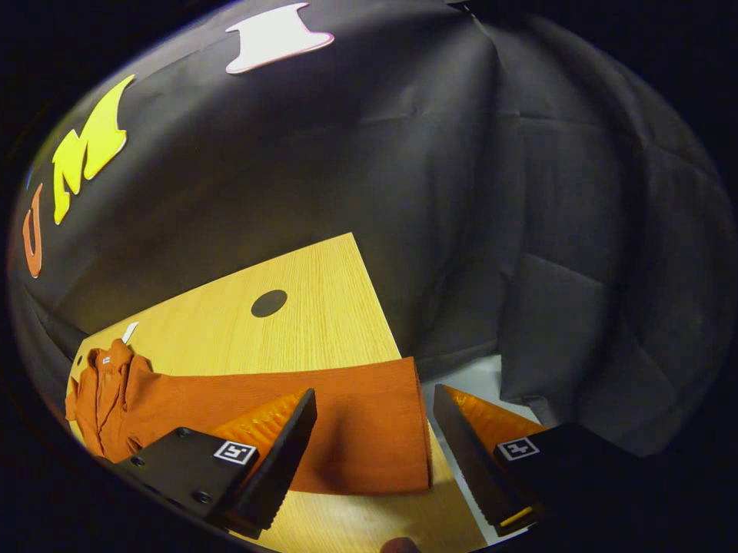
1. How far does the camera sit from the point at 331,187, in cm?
roughly 38.9 centimetres
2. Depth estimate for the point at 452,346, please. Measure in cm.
roughly 69.5 centimetres
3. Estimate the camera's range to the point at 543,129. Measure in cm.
roughly 30.6 centimetres
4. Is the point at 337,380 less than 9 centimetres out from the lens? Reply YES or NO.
NO
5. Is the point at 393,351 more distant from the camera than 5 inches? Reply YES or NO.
YES
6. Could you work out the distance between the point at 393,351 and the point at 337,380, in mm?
roughly 58 millimetres
